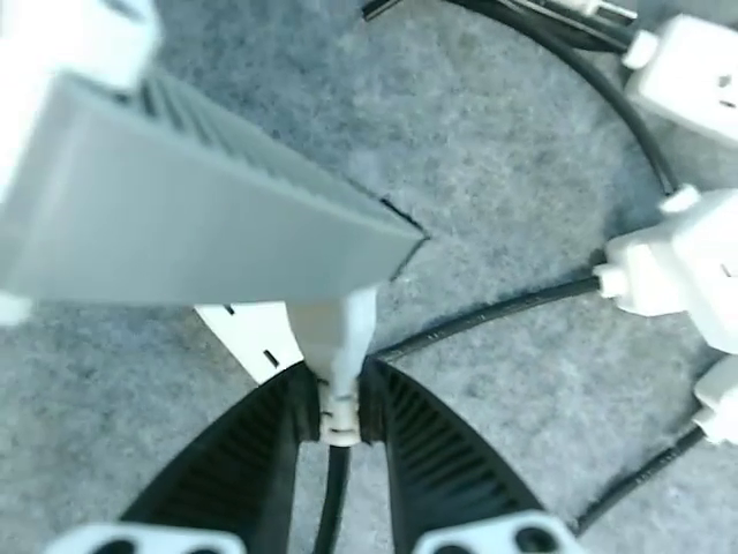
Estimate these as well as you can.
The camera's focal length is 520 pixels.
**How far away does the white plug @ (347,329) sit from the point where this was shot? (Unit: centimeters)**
Its depth is about 11.0 cm.

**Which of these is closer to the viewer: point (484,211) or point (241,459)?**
Closer: point (241,459)

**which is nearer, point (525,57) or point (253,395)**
That would be point (253,395).

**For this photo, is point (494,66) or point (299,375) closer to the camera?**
Point (299,375) is closer to the camera.

